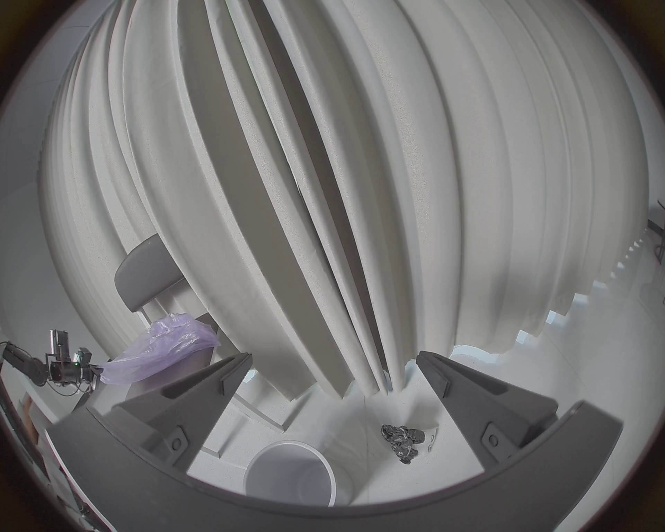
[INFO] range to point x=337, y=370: 0.548 m
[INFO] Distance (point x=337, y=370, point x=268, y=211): 0.520 m
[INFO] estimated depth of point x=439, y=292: 0.408 m
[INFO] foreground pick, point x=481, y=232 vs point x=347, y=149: point x=347, y=149
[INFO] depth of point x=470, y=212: 0.350 m
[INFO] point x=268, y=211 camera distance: 0.348 m
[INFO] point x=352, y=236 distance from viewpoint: 0.337 m
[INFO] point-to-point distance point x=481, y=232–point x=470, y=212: 0.058 m
